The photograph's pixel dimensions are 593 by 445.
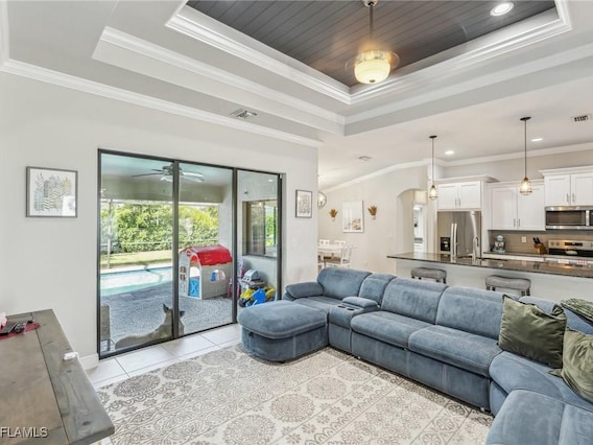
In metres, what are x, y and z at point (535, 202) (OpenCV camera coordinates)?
(4.56, -0.39, 5.79)

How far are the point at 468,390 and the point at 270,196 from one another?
12.2ft

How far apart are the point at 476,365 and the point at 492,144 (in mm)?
4484

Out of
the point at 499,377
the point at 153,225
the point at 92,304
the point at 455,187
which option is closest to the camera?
the point at 499,377

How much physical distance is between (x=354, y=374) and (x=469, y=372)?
3.57 feet

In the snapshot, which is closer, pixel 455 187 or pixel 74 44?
pixel 74 44

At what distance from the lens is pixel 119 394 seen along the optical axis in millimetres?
2869

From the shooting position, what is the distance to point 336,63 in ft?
12.1

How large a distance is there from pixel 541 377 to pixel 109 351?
4.14 m

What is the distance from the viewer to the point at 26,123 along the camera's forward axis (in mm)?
3071

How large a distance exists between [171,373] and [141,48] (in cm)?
316

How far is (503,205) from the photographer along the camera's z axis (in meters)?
6.16

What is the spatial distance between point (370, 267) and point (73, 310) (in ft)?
22.6

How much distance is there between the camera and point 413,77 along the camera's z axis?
3.73 meters

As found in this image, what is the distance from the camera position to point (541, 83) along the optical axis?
3117 millimetres

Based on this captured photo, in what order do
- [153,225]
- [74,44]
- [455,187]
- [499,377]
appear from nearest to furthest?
[499,377], [74,44], [153,225], [455,187]

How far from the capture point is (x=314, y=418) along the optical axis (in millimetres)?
2465

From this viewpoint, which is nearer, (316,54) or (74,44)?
(74,44)

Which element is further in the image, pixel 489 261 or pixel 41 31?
pixel 489 261

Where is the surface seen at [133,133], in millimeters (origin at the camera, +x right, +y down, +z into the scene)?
(-1864, -1024, 3684)

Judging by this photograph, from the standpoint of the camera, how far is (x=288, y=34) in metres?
3.17

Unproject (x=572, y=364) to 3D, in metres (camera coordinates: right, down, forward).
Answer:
(1.87, 0.96, 2.04)

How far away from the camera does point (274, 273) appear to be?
5.26m
